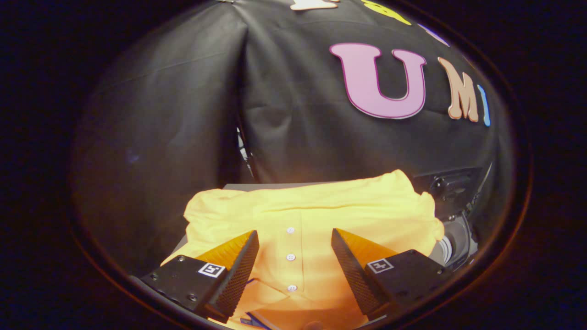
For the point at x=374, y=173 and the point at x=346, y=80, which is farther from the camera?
the point at x=374, y=173
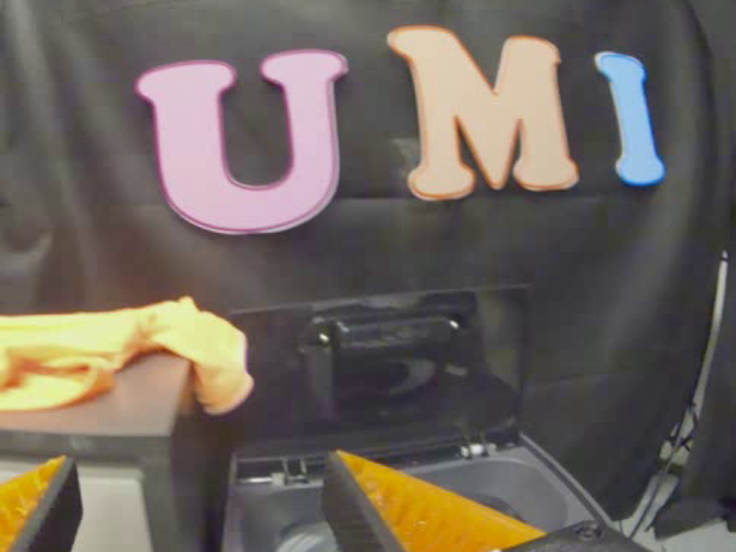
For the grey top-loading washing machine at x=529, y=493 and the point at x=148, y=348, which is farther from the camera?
the grey top-loading washing machine at x=529, y=493
